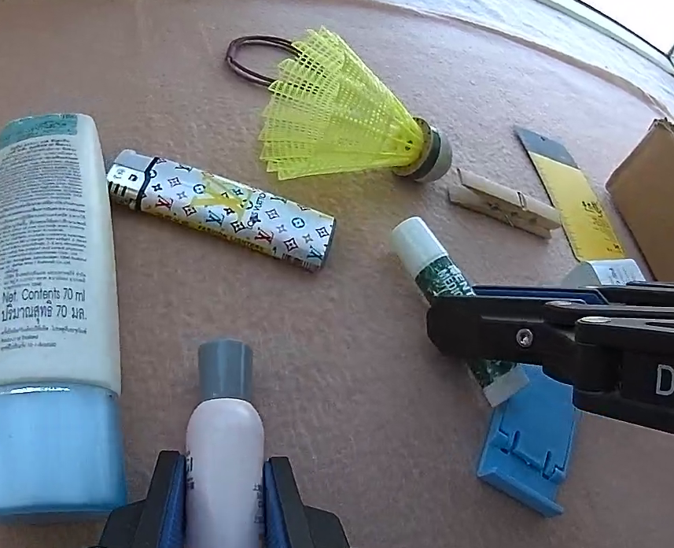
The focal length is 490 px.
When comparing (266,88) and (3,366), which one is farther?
(266,88)

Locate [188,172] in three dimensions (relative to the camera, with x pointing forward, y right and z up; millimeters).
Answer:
(163, -51, 37)

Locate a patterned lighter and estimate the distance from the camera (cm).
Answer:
(222, 209), 15.8 cm

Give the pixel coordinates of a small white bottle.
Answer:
(226, 489)

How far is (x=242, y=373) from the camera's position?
0.406 ft

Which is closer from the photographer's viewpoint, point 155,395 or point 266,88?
point 155,395

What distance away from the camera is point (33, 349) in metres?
0.09

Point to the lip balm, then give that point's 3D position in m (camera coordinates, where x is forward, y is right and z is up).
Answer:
(426, 264), at (0.167, 0.031, 0.004)

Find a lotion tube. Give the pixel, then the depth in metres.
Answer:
[37, 316], 0.099 metres

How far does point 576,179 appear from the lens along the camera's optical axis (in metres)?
0.28

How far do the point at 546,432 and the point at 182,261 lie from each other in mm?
143

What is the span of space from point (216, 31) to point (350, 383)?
8.22 inches

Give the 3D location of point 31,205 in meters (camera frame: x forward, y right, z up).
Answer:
(0.118, -0.085, 0.022)

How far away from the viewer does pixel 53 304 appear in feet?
0.34

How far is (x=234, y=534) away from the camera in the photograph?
9.8cm

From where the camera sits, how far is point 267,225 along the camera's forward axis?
16.0cm

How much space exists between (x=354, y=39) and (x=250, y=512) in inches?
10.80

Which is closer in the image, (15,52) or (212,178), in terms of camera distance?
(212,178)

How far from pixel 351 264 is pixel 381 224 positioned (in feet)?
0.09

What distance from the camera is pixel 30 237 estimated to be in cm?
11.1

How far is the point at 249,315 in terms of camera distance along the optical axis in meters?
0.15
